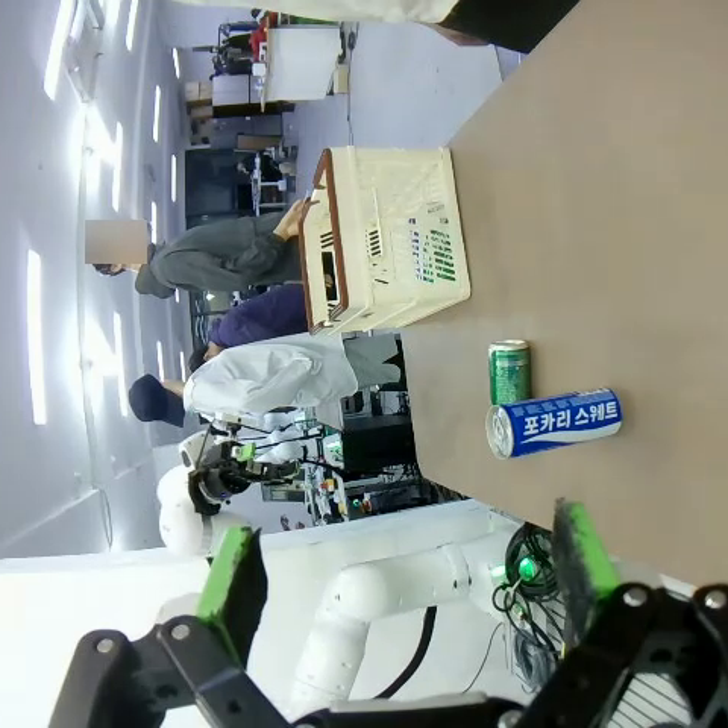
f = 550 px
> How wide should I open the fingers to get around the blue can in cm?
4.8 cm.
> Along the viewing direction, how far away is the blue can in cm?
50.2 cm.
